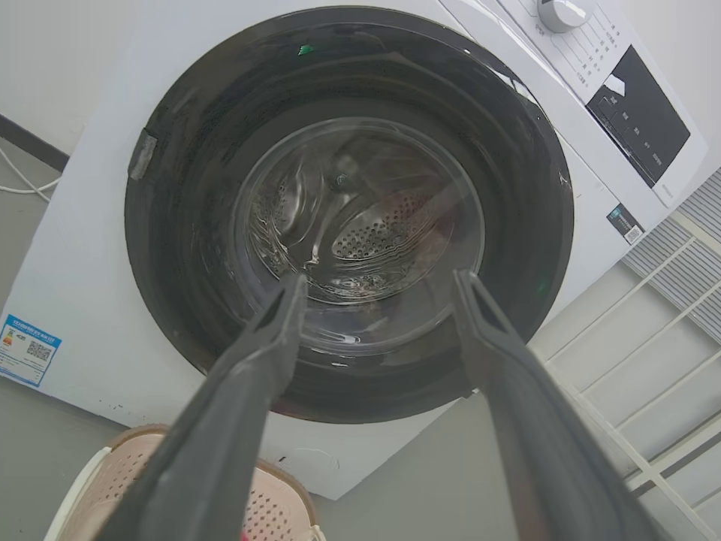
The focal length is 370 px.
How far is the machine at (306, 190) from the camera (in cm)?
43.9
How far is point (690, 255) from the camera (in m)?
1.32
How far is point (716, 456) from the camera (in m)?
1.29
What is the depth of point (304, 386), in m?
0.49
